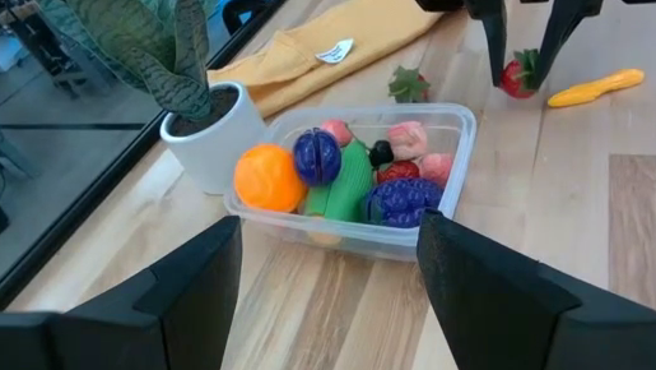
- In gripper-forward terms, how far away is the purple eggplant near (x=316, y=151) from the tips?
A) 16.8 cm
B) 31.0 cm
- A)
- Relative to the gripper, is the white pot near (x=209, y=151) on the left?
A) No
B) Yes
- B)
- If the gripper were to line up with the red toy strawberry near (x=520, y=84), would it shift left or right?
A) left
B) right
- B)
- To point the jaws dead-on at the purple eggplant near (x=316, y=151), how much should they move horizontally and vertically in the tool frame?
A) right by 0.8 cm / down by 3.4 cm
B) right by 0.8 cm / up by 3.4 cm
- A)
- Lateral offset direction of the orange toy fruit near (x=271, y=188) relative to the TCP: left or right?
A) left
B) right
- A)
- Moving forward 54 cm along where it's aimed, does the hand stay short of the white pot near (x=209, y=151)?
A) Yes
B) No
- B)
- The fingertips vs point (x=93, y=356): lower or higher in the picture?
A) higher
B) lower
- A)
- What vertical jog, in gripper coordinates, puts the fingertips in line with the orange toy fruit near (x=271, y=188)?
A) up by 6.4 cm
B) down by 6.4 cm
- B)
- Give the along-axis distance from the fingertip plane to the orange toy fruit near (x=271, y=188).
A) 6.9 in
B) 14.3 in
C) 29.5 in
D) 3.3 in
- A)
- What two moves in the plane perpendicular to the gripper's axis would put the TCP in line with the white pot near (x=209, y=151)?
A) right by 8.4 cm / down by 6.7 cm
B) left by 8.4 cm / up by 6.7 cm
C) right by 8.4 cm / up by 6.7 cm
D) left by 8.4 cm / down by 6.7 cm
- D)
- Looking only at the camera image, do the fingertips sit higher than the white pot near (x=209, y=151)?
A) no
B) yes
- A)
